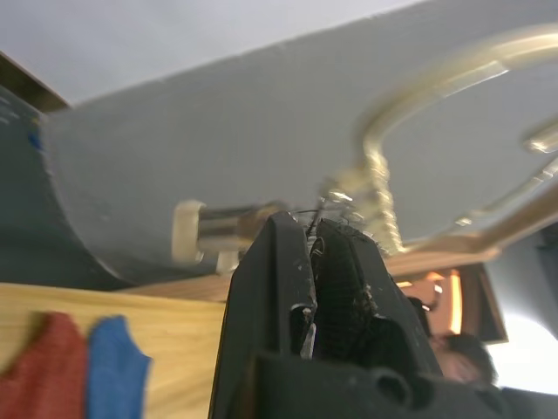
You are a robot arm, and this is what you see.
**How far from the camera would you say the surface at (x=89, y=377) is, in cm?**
28.6 centimetres.

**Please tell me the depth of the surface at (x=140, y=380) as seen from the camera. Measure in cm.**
33.3 centimetres.

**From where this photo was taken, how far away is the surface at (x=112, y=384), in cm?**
30.1 centimetres.

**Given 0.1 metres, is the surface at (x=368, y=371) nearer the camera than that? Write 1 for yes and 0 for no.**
1

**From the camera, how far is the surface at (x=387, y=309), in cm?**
6.5 centimetres.

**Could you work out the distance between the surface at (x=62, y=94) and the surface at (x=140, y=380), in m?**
0.905 metres.

